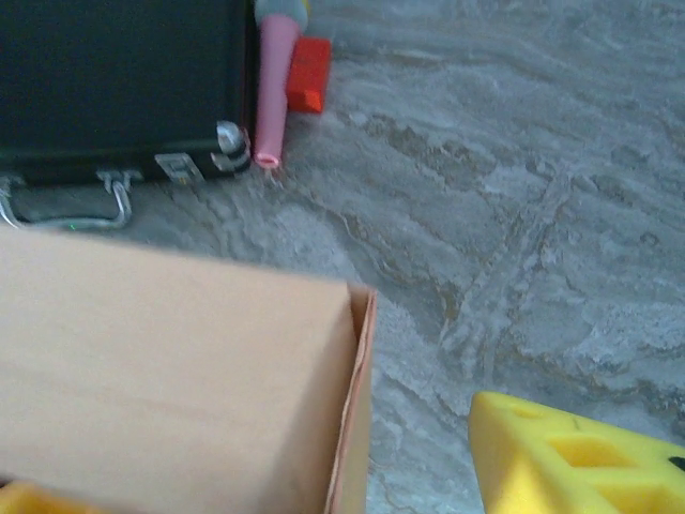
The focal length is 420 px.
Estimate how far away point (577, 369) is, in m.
0.311
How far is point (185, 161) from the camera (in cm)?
31.6
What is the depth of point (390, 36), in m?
0.411
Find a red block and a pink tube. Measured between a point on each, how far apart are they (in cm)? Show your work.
Red block: at (309, 76), depth ~ 36.0 cm
Pink tube: at (273, 91), depth ~ 35.6 cm
Gap across the image ~ 3.4 cm
Depth gap = 36.0 - 35.6 = 0.4 cm
Straight-line distance = sqrt(gap across the image**2 + depth gap**2) = sqrt(3.4**2 + 0.4**2) = 3.4 cm
